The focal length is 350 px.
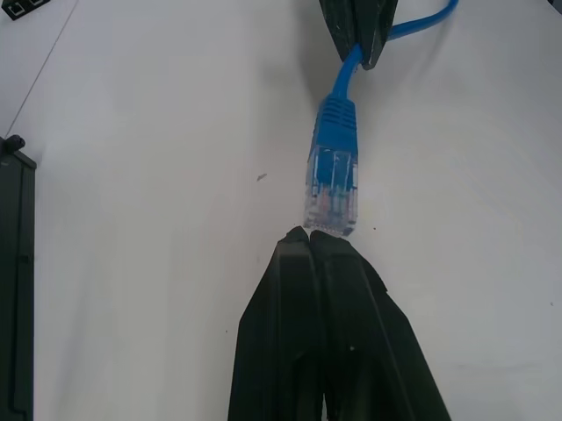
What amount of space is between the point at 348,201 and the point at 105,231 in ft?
0.48

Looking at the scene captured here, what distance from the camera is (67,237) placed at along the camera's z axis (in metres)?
0.20

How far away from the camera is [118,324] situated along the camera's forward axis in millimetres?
159

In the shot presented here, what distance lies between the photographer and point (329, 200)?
0.11 metres

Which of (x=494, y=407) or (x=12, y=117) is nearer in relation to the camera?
(x=494, y=407)

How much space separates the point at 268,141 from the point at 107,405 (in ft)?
0.47

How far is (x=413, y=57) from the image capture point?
0.18 meters

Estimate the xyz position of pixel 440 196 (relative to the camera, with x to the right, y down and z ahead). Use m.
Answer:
(0.065, -0.008, 0.141)

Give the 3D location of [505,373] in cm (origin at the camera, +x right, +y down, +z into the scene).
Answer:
(6.8, 4.8, 10.5)

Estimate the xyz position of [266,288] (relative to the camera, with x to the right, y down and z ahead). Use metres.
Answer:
(-0.003, 0.015, 0.071)

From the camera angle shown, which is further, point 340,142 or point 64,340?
point 64,340

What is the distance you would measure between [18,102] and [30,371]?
261 mm

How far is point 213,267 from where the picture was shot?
15.8 cm

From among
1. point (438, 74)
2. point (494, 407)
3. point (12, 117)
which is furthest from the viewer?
point (12, 117)

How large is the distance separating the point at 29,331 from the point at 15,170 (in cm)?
11.6

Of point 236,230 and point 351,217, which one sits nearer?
point 351,217

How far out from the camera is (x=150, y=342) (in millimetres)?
149

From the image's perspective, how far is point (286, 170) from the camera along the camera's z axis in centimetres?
17.3

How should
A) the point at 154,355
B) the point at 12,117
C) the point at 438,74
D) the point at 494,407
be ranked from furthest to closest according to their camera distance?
the point at 12,117
the point at 438,74
the point at 154,355
the point at 494,407

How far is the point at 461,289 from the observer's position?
121 millimetres

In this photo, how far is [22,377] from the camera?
153 mm

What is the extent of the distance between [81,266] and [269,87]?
147mm

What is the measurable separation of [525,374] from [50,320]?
0.664 feet
